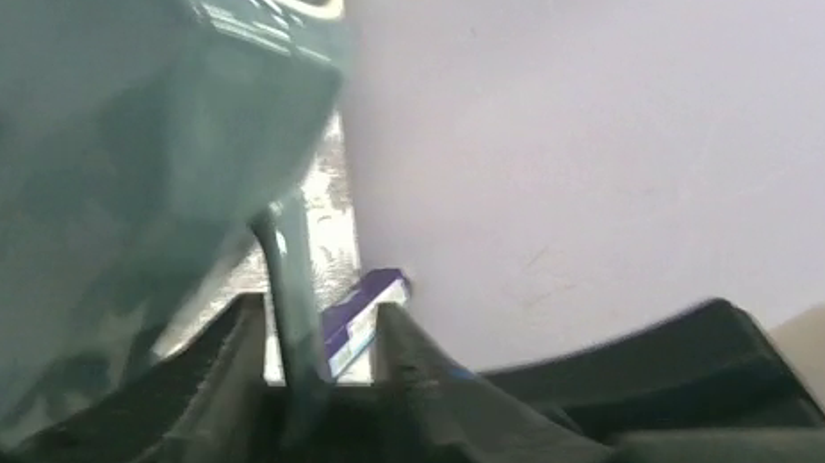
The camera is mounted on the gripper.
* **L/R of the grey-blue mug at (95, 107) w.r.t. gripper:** Left.
